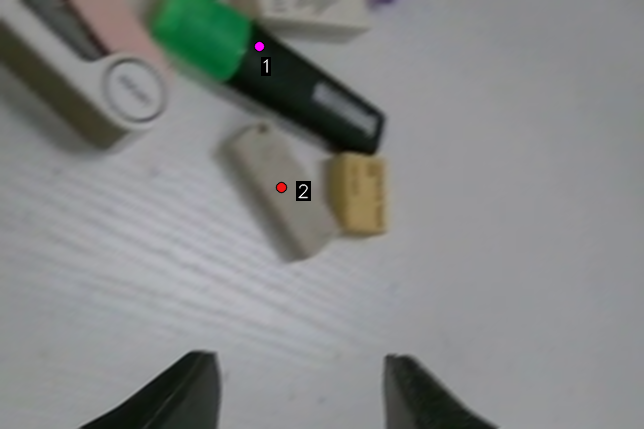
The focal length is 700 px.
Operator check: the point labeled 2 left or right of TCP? left
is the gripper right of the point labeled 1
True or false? true
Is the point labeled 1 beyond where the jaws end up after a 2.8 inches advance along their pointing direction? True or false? true
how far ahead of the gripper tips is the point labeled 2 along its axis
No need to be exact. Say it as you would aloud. five inches
